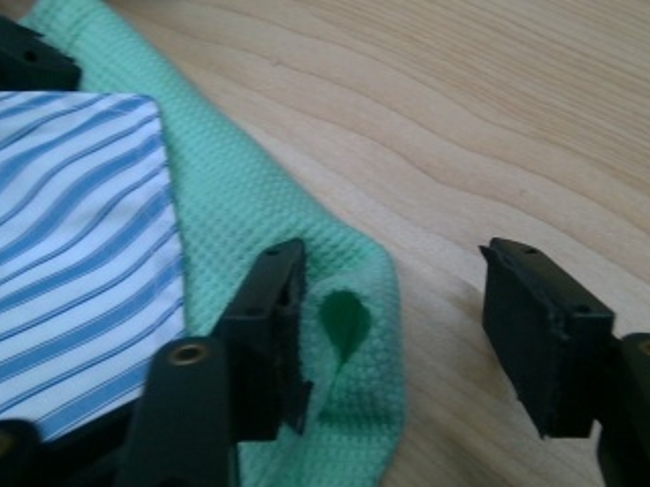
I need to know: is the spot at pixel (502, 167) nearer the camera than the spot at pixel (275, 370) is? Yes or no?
no
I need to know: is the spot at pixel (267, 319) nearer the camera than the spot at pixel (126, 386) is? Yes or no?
yes
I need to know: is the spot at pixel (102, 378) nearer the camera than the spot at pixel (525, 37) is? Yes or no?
yes
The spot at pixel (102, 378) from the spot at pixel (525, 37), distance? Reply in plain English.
They're about 162 mm apart.
